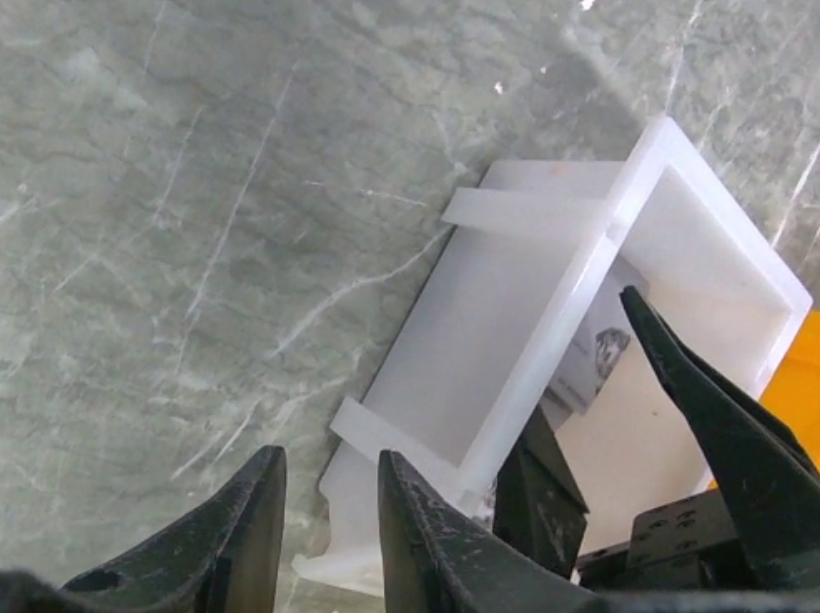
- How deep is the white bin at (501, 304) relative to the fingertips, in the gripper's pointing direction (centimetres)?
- roughly 7.6 cm
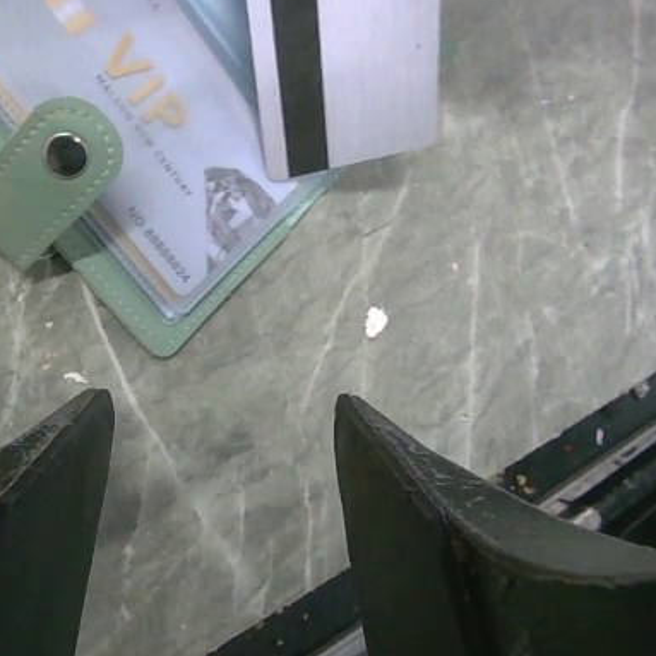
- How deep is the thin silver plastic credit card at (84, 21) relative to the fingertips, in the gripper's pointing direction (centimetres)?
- roughly 8.8 cm
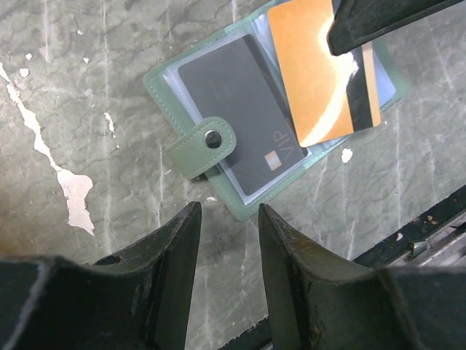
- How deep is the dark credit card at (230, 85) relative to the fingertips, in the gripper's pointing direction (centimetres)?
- roughly 7.1 cm
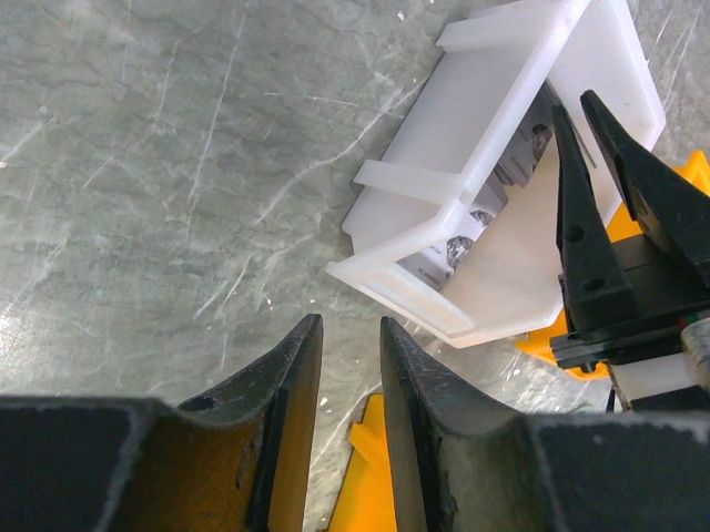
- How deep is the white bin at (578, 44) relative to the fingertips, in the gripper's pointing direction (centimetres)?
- roughly 15.8 cm
